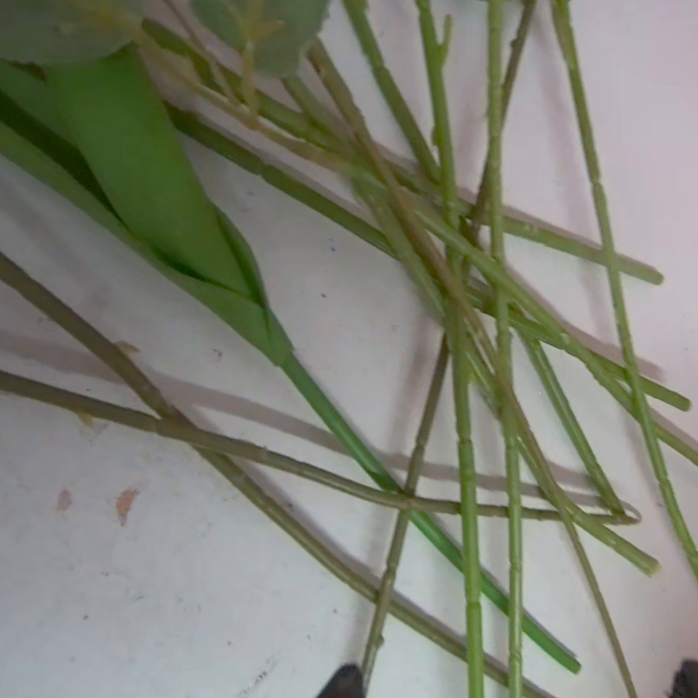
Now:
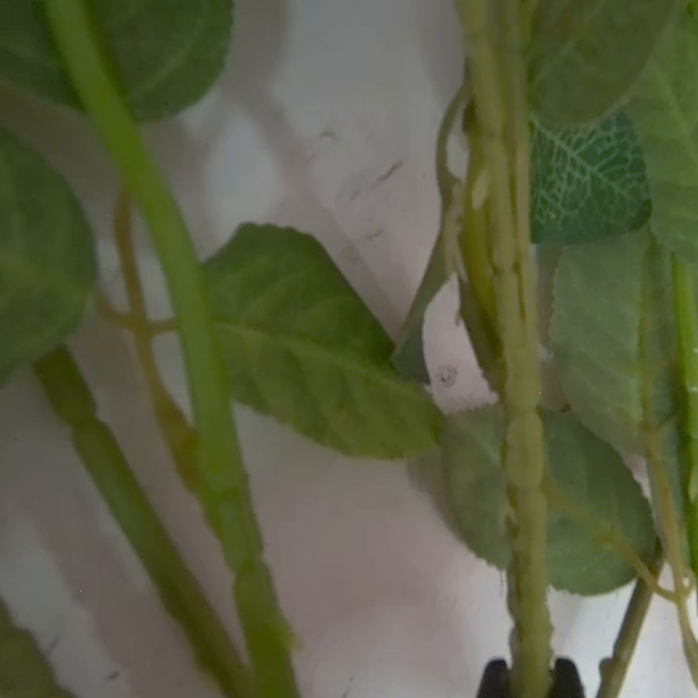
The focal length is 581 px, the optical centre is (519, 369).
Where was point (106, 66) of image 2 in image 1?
out of view
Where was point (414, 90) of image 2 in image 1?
out of view
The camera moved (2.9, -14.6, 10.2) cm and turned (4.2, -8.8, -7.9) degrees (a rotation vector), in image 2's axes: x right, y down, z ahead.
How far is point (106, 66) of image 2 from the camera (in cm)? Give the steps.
In image 1: out of view, so can't triangulate
Estimated depth ≈ 6.9 cm
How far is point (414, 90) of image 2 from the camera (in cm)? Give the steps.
In image 1: out of view, so can't triangulate
Estimated depth ≈ 10.9 cm
